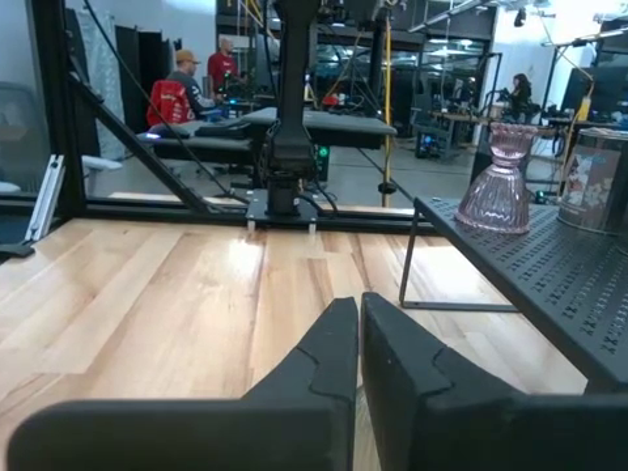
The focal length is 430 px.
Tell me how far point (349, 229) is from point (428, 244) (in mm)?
143

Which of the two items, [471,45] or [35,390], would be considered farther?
[471,45]

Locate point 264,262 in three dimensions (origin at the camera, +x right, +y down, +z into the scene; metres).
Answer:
(-0.071, 0.039, 0.620)

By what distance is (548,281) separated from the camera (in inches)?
11.04

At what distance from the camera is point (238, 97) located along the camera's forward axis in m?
4.04

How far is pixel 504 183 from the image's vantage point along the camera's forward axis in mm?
377

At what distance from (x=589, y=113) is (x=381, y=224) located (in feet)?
14.36

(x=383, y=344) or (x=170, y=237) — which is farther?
(x=170, y=237)

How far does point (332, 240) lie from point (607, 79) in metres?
4.55

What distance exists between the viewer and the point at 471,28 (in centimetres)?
443.0

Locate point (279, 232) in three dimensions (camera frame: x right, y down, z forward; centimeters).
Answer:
(-6.0, -0.5, 74.6)

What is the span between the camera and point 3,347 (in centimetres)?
39.1

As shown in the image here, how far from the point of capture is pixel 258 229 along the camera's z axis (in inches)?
29.62

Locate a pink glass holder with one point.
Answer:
(496, 179)

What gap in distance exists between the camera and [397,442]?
0.07 metres

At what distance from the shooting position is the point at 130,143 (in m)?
0.70

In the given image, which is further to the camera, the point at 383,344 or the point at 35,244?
the point at 35,244

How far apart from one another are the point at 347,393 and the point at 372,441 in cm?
28.9
